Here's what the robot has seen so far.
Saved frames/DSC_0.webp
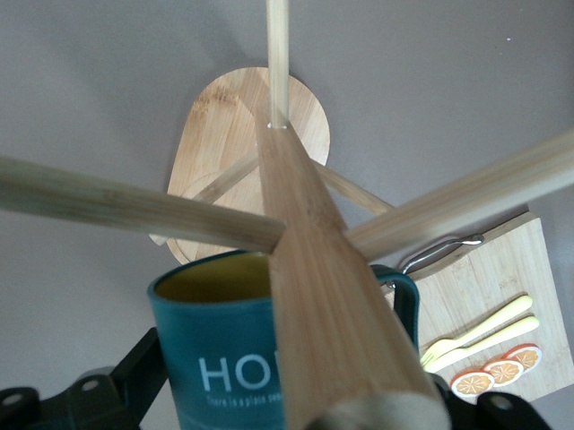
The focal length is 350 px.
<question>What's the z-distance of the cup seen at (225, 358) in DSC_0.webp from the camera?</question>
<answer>Around 10.4 centimetres</answer>
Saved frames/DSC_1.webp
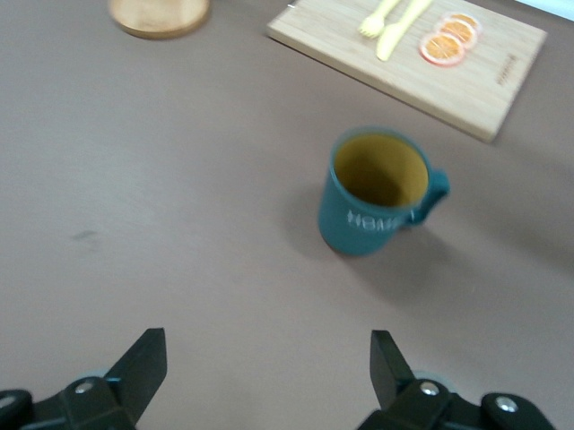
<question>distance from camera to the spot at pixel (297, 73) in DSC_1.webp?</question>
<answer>Around 46.0 centimetres</answer>
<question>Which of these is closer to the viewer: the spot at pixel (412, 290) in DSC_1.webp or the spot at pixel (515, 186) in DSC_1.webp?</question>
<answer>The spot at pixel (412, 290) in DSC_1.webp</answer>
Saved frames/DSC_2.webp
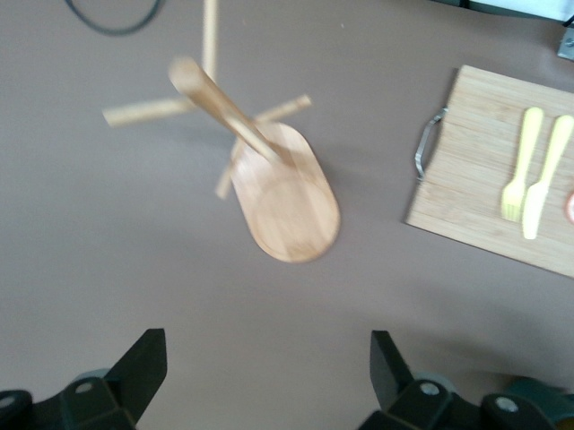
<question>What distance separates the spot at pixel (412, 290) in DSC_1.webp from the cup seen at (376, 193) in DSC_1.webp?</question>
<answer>Around 10.0 centimetres</answer>
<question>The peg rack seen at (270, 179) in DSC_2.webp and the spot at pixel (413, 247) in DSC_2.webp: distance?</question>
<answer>Around 23.8 centimetres</answer>
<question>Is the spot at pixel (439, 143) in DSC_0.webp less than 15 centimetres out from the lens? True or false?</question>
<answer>False</answer>
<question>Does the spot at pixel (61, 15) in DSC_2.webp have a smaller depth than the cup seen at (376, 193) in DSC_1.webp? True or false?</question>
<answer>False</answer>
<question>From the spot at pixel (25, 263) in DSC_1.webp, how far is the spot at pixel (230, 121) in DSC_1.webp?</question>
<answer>Around 25.5 centimetres</answer>
